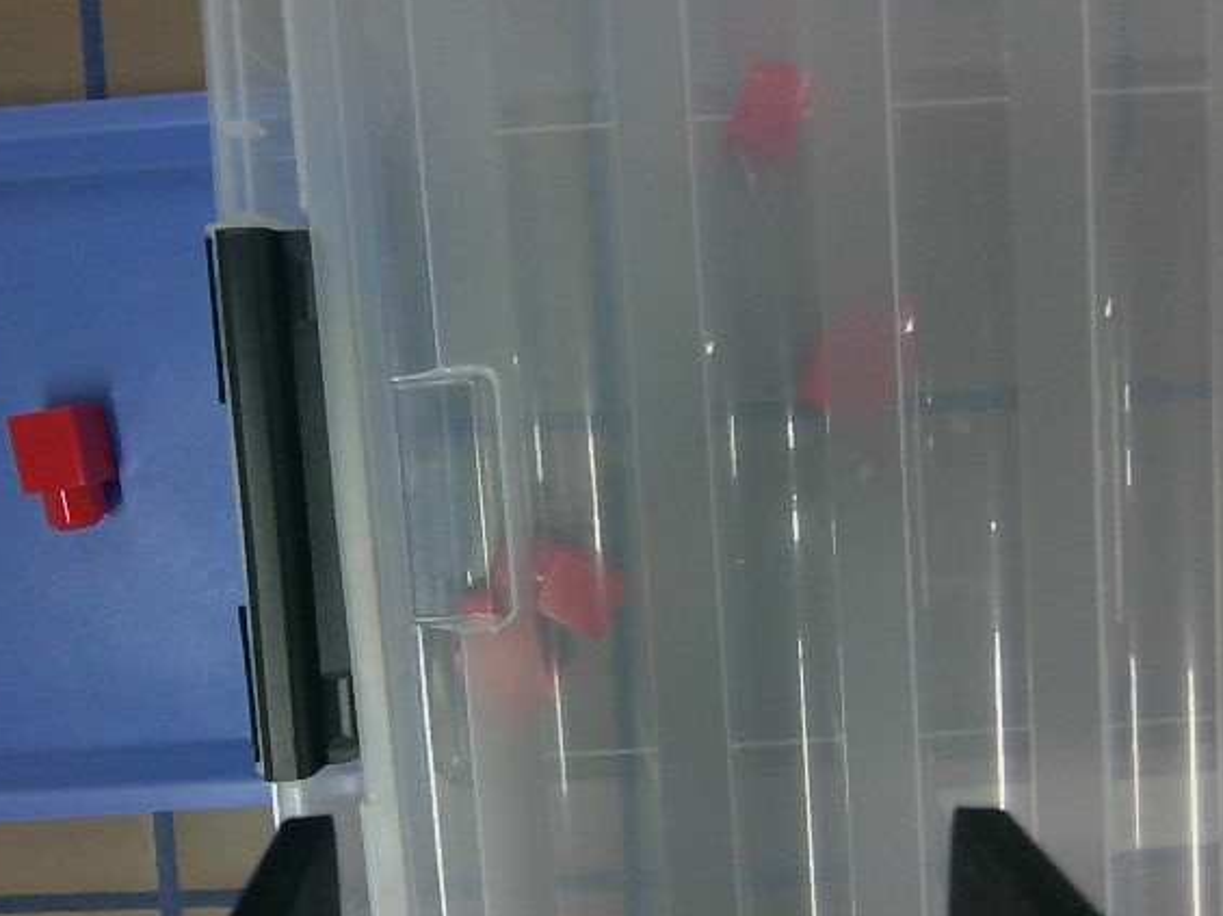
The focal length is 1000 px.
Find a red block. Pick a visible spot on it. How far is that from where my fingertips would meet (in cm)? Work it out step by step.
Where the fingertips would meet: at (637, 830), depth ~ 16.0 cm
Red block: at (61, 445), depth ~ 45.8 cm
Ahead = object depth - fingertip depth = 45.8 - 16.0 = 29.8 cm
Right of the fingertips ~ -24.2 cm
Down from the fingertips ~ -6.8 cm
Total distance = sqrt(ahead**2 + right**2 + down**2) = sqrt(29.8**2 + (-24.2)**2 + (-6.8)**2) = 39.0 cm
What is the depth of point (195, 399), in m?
0.47
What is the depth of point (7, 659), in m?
0.49
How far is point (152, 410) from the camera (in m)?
0.47
